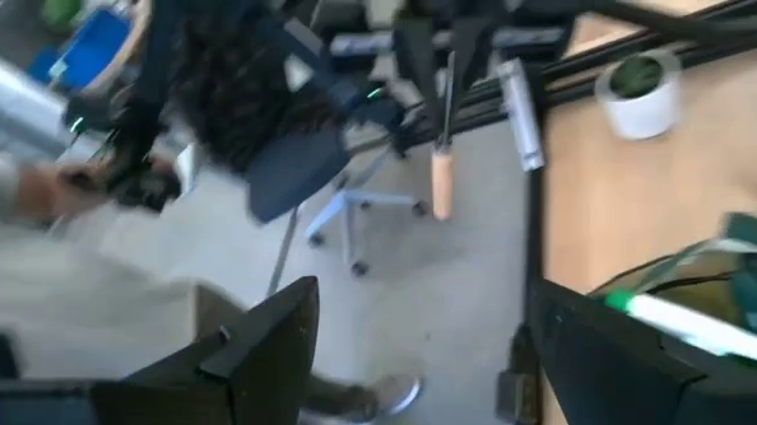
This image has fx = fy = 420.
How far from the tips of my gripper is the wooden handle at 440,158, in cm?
approximately 22.7 centimeters
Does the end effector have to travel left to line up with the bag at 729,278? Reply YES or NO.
NO
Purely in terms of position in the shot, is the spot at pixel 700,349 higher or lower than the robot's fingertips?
lower
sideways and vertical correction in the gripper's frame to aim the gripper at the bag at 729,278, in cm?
right: 23.0 centimeters, then down: 8.1 centimeters
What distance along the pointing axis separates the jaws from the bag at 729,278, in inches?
approximately 6.5 inches
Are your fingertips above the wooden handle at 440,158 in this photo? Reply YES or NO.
NO
